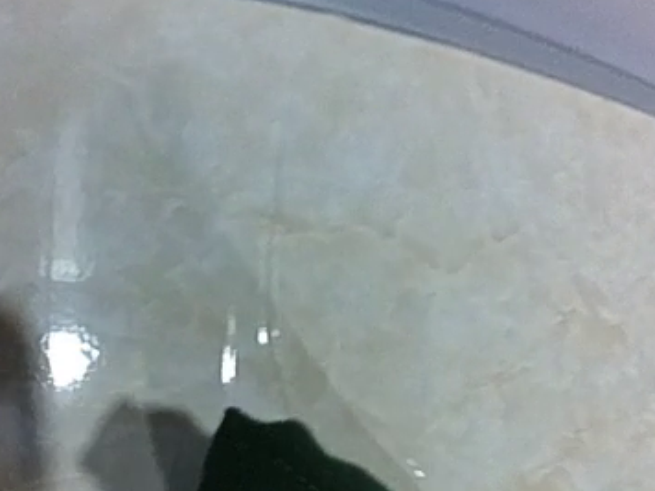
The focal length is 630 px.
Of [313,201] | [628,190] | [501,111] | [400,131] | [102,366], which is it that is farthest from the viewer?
[628,190]

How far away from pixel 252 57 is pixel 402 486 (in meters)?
0.167

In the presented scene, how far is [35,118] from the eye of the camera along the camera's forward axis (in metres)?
0.182

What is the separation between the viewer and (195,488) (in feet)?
0.604

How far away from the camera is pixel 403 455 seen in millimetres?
220

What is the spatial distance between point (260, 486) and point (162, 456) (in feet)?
0.107

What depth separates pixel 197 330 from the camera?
19.4 centimetres

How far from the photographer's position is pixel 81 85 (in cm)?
19.1

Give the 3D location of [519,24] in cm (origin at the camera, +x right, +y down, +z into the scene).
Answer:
(10.0, -11.5, 30.2)

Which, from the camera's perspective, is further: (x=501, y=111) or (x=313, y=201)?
(x=501, y=111)

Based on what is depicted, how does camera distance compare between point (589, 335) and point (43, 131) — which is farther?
point (589, 335)

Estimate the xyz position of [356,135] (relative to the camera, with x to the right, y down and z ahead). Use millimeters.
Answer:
(11, -42, 237)

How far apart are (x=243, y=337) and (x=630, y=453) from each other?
21.2cm

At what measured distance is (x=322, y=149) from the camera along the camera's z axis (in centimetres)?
22.8

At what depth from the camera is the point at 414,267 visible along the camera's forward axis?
23.8cm

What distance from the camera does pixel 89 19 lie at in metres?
0.196

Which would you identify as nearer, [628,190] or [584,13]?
[584,13]

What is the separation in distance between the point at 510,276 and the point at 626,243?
9.2 centimetres

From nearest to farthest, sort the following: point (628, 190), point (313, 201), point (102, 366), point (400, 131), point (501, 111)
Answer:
point (102, 366), point (313, 201), point (400, 131), point (501, 111), point (628, 190)

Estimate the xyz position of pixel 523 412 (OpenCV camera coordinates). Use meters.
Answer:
(0.084, 0.070, 0.251)

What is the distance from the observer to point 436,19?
0.897 ft

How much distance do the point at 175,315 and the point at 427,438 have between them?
10.6 centimetres

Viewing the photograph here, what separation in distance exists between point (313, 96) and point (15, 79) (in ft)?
0.353
